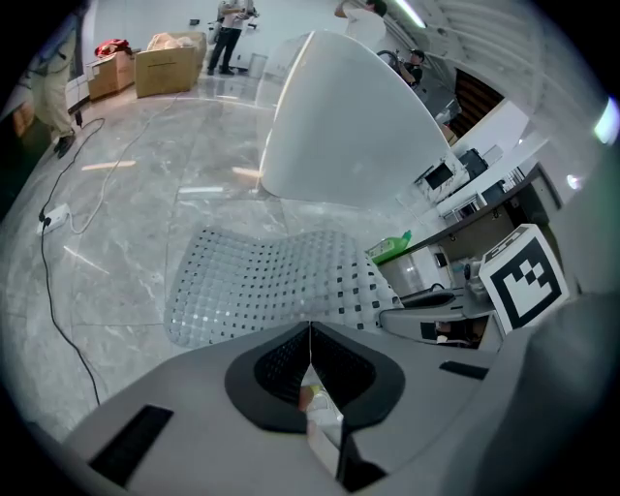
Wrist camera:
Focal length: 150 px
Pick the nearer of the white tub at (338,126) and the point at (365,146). the white tub at (338,126)
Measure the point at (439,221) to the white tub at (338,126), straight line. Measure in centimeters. 248.8 cm
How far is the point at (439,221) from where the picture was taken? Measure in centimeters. 185.2 cm
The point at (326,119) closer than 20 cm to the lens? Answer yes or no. no
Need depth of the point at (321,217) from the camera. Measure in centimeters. 65.3 cm
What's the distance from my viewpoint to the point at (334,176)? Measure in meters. 0.553 m
